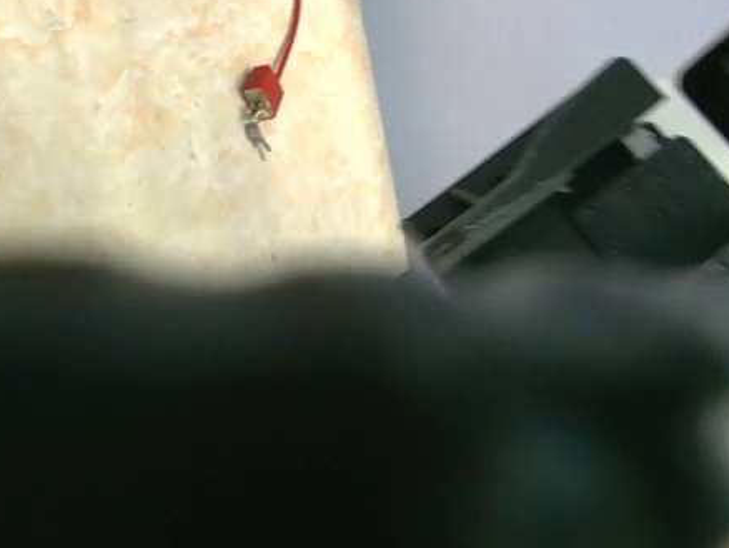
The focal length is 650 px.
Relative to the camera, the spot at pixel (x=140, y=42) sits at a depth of 41.1 centimeters.
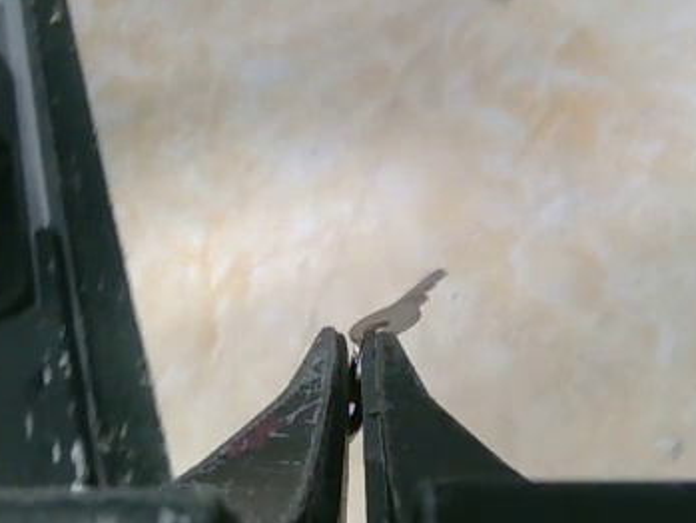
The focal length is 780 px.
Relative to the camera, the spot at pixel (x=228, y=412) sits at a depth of 30.5 centimeters.
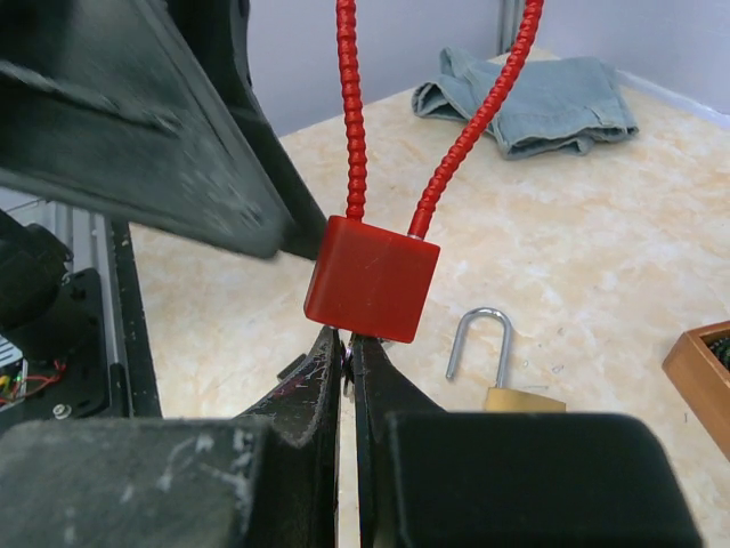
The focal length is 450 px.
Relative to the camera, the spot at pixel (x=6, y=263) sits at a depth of 34.5 centimeters.
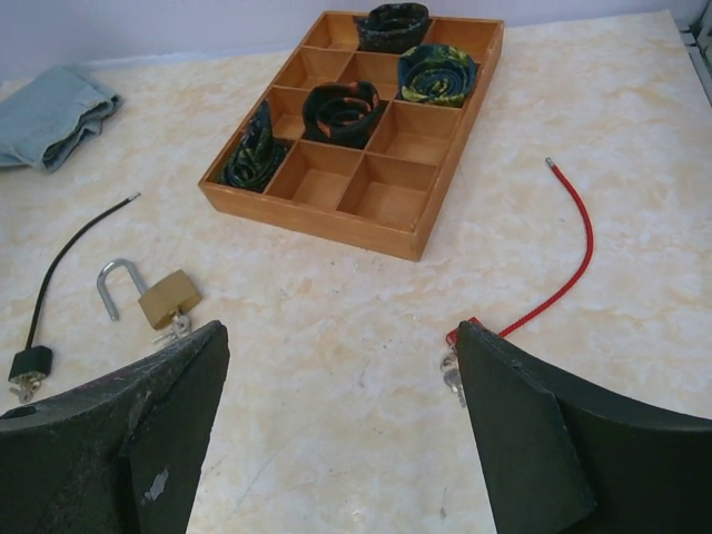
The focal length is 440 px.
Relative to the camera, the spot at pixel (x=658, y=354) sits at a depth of 35.4 centimeters.
